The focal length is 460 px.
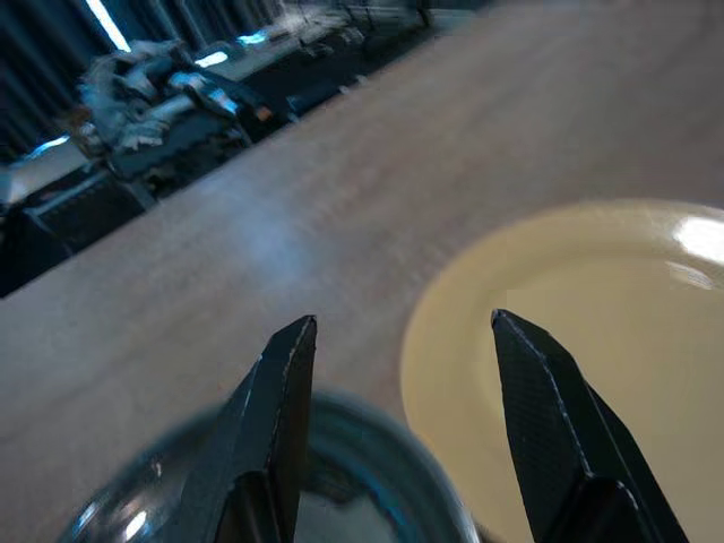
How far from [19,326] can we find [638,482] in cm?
49.4

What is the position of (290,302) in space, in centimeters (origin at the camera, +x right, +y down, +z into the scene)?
(-5.2, 2.1, 31.6)

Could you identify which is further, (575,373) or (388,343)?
(388,343)

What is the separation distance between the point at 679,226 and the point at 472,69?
0.320m

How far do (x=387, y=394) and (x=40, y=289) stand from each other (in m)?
0.401

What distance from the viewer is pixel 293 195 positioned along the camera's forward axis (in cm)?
42.3

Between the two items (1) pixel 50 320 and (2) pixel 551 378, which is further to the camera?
(1) pixel 50 320

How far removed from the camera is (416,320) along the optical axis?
0.861 feet

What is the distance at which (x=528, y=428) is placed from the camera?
8.7cm

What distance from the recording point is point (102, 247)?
47.7cm

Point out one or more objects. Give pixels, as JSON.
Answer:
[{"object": "plate", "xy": [598, 329]}]

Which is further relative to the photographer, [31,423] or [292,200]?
[292,200]

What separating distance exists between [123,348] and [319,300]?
156 mm

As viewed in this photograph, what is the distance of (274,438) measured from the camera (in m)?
0.070

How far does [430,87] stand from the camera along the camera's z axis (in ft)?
1.638

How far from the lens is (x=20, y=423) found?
1.047 ft

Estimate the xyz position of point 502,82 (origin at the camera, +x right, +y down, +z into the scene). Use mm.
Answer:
(134, -187, 454)

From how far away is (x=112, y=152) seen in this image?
1577 mm
